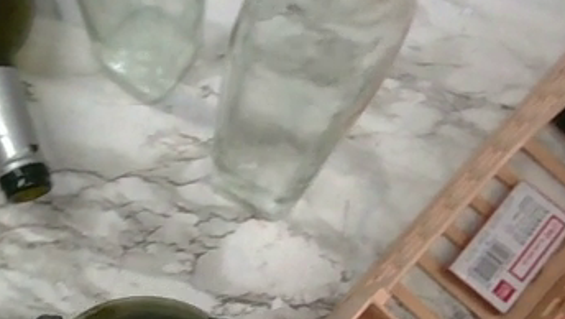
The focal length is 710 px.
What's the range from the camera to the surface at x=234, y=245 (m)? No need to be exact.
Roughly 0.41 metres.
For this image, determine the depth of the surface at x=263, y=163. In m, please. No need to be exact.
I'd say 0.34 metres.
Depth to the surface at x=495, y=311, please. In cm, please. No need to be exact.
Close to 41 centimetres.
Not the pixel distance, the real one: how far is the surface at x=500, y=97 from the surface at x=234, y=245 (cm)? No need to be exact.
Somewhere around 18 centimetres.
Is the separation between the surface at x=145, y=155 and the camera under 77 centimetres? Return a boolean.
true
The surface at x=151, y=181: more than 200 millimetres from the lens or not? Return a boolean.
true
